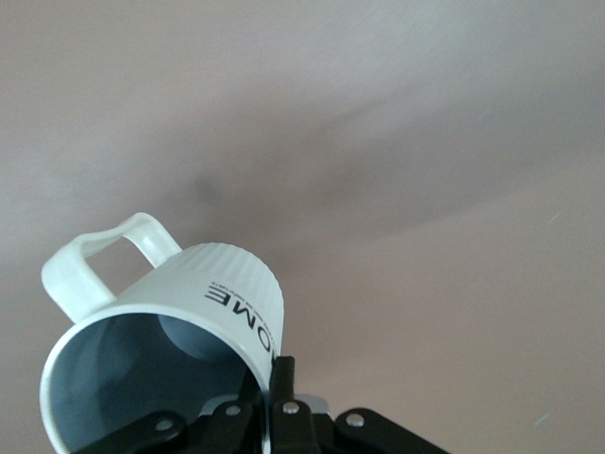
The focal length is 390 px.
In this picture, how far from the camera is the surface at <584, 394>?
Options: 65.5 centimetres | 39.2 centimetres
39.2 centimetres
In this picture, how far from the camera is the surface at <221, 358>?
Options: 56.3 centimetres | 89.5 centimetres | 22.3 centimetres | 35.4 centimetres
22.3 centimetres
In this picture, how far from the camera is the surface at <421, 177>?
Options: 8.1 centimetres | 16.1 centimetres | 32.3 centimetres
32.3 centimetres
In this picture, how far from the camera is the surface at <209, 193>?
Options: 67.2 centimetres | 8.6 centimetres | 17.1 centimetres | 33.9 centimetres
33.9 centimetres
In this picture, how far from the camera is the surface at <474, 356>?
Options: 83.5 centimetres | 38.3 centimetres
38.3 centimetres
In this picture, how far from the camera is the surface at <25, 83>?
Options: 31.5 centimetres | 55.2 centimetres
31.5 centimetres
